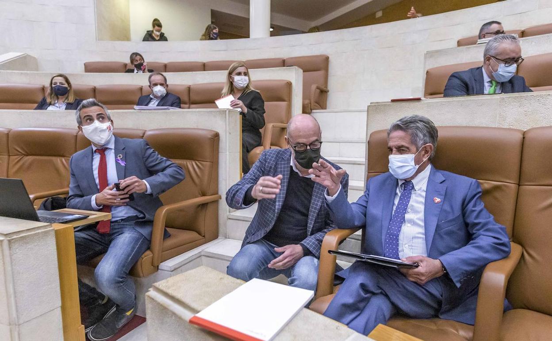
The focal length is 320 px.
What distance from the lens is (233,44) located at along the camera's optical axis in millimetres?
5652

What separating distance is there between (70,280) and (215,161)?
1.01 meters

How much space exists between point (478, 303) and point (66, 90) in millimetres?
3818

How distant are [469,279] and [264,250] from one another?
0.83 m

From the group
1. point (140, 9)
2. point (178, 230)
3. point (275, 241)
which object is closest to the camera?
point (275, 241)

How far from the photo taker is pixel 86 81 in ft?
14.9

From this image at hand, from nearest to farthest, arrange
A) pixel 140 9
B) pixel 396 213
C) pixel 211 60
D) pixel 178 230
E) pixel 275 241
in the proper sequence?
pixel 396 213, pixel 275 241, pixel 178 230, pixel 211 60, pixel 140 9

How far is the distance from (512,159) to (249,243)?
1.14 meters

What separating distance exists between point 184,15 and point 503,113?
25.9 feet

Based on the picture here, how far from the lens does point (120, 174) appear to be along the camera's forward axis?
1.79 metres

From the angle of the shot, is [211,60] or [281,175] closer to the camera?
[281,175]

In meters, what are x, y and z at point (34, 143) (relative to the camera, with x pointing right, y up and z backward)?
(-1.77, 0.20, -2.35)

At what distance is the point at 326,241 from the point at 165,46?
19.1 ft

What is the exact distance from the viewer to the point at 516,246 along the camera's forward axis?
3.68 ft

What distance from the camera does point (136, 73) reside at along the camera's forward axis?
14.4 feet

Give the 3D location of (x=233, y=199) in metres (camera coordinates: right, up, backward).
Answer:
(-0.20, -0.14, -1.51)

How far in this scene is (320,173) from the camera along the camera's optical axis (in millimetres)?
1276

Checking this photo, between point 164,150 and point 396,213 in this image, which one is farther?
point 164,150

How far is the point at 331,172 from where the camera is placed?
49.6 inches

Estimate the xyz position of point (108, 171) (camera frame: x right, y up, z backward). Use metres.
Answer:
(-0.94, -0.01, -1.80)

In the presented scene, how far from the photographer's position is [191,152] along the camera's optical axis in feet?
6.55

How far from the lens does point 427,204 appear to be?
121 cm

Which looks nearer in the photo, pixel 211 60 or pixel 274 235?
pixel 274 235
